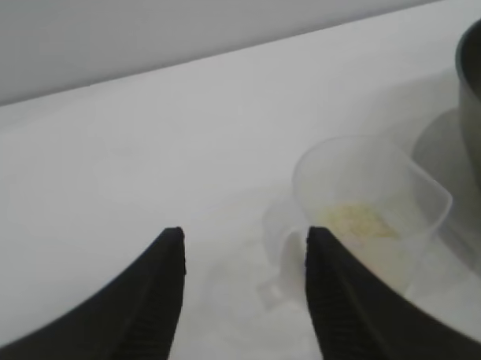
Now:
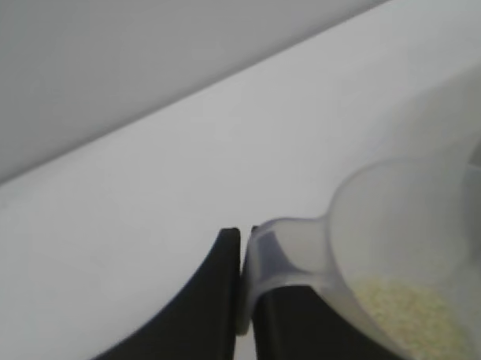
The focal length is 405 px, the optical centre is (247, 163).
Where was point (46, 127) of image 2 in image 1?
[91, 63]
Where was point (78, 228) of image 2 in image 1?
[118, 142]
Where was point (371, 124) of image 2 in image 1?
[355, 104]
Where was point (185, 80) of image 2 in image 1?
[210, 47]
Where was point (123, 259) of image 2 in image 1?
[156, 167]
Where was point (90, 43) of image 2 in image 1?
[143, 0]
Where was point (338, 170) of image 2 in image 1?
[325, 131]
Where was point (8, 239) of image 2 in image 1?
[59, 142]
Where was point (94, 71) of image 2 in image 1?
[140, 24]
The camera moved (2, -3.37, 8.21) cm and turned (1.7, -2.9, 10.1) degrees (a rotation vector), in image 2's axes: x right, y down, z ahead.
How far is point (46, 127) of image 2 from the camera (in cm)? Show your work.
Match in image 1: (91, 63)
Lens distortion: small
Without the rotation = (91, 63) rotated by (-1.7, 2.9, -10.1) degrees = (101, 104)
Parallax in x = 101 - 46 = 55 px
Pixels from centre = 101 - 247 = -146 px
Depth = (focal length * move right - pixels from centre * move ahead) / parallax = (405 * 2 - (-146) * 8.21) / 55 = (810 - (-1198.66)) / 55 = 2008.66 / 55 = 36.5 cm
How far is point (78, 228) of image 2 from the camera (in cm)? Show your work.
Match in image 1: (118, 142)
Lens distortion: small
Without the rotation = (118, 142) rotated by (-1.7, 2.9, -10.1) degrees = (140, 175)
Parallax in x = 140 - 78 = 62 px
Pixels from centre = 140 - 247 = -107 px
Depth = (focal length * move right - pixels from centre * move ahead) / parallax = (405 * 2 - (-107) * 8.21) / 62 = (810 - (-878.47)) / 62 = 1688.47 / 62 = 27.2 cm
